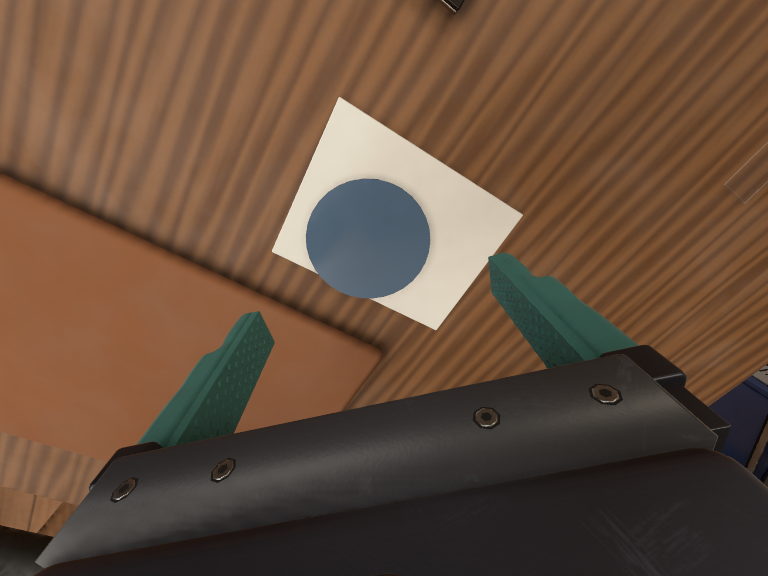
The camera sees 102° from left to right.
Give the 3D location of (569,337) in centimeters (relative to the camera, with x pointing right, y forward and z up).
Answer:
(5.1, 8.7, -1.4)

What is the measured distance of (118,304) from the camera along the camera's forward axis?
205 millimetres

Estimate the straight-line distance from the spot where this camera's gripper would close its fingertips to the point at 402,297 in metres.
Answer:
0.072

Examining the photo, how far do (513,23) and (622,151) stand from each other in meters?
0.097

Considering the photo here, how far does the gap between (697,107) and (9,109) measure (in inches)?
14.76

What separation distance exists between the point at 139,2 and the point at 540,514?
9.42 inches

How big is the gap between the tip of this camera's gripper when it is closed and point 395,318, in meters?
0.082

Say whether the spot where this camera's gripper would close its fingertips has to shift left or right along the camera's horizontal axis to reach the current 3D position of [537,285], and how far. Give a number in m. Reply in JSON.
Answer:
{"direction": "right", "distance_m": 0.058}

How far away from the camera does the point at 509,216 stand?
19.9cm

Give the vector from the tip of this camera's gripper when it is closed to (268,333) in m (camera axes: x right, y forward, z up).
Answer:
(-0.053, 0.003, -0.016)

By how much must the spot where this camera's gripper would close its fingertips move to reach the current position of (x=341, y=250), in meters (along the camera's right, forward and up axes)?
(-0.023, 0.051, 0.031)

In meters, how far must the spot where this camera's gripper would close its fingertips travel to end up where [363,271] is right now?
0.061

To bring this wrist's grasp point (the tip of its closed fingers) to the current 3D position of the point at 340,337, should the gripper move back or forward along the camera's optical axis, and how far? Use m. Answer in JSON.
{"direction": "forward", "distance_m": 0.073}

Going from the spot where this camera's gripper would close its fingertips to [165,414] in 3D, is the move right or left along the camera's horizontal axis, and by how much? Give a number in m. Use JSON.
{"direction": "left", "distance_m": 0.065}

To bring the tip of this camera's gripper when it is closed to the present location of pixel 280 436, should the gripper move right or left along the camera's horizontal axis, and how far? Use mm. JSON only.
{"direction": "left", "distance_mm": 17}

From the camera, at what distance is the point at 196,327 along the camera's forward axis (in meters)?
0.215

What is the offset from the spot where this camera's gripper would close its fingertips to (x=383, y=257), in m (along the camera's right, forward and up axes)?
(0.004, 0.054, 0.027)

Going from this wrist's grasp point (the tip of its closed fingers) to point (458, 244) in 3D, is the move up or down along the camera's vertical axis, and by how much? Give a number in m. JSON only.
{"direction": "up", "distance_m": 0.035}

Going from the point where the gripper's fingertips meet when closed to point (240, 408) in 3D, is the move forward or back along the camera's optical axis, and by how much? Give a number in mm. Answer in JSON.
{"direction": "back", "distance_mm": 33}

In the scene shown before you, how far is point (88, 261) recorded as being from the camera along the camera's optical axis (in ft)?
0.627
